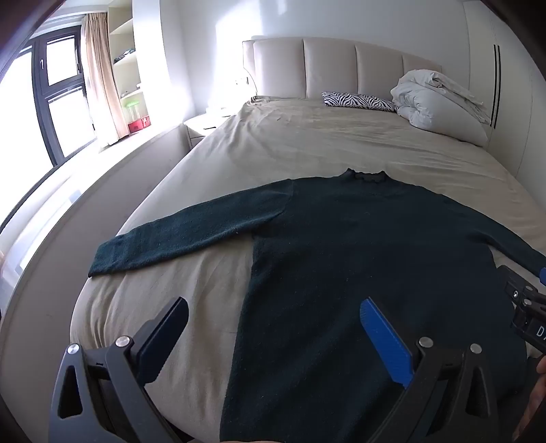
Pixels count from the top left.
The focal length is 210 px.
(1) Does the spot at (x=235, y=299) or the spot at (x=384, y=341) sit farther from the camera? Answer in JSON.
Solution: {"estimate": "spot at (x=235, y=299)"}
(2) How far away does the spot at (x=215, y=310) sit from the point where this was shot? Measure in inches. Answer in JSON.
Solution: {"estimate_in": 9.2}
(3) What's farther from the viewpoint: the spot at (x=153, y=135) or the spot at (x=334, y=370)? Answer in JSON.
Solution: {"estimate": "spot at (x=153, y=135)"}
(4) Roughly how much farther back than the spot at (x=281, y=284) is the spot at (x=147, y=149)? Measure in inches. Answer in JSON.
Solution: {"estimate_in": 33.8}
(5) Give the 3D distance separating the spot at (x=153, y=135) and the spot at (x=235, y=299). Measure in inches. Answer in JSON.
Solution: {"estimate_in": 58.3}
